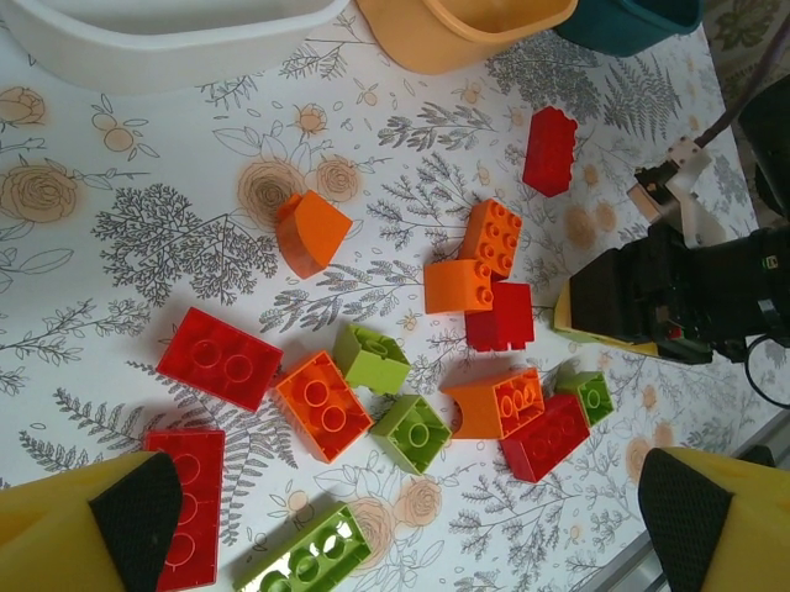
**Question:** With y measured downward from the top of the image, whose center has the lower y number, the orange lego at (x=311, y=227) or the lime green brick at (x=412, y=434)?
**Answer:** The orange lego.

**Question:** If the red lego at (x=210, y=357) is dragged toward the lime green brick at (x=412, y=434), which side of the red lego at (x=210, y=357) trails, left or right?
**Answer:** Left.

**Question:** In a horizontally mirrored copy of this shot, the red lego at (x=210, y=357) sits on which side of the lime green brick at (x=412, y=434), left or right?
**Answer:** Right.

